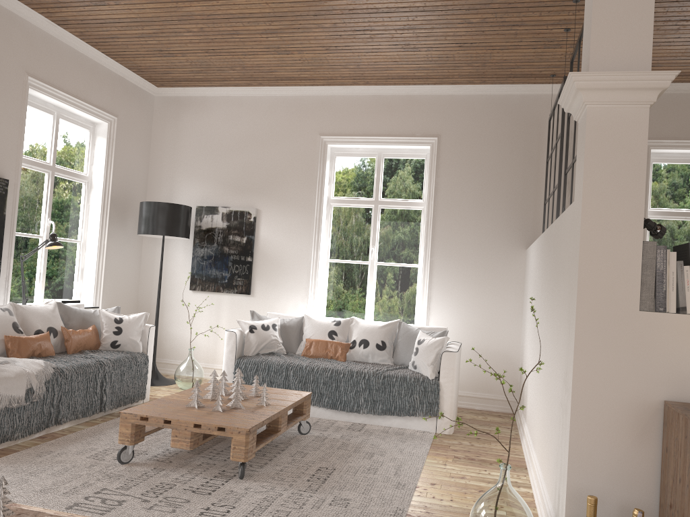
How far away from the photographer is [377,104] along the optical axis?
6.04 meters

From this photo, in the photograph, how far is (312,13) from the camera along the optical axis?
444cm

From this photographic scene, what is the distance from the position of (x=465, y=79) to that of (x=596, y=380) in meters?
3.94

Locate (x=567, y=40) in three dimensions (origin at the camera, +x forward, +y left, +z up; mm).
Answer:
(4601, -1715, 1684)

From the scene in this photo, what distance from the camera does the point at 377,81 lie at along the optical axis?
585 centimetres

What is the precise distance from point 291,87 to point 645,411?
486 cm

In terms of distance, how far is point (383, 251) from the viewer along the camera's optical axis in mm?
6151

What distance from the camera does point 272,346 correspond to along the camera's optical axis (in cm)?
520

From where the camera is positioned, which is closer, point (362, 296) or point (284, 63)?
point (284, 63)

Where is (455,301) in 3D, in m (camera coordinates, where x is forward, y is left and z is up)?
(5.75, -1.07, -0.42)

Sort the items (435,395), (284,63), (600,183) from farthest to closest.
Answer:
1. (284,63)
2. (435,395)
3. (600,183)

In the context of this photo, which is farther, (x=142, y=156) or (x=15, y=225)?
(x=142, y=156)

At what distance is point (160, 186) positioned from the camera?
6545 millimetres

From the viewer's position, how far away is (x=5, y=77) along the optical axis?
4594 mm

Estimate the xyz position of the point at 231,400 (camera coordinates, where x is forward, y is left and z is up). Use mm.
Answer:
(3834, 728, -914)

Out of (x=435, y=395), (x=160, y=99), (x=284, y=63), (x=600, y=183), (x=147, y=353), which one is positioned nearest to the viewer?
(x=600, y=183)

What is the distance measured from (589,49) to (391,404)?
305cm

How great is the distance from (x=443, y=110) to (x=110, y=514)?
15.1 feet

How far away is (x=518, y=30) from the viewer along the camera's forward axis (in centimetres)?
450

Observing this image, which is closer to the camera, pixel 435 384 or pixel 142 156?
pixel 435 384

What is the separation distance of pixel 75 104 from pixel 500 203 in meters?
4.03

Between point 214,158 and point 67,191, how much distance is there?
59.3 inches

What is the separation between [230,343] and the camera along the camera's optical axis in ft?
16.5
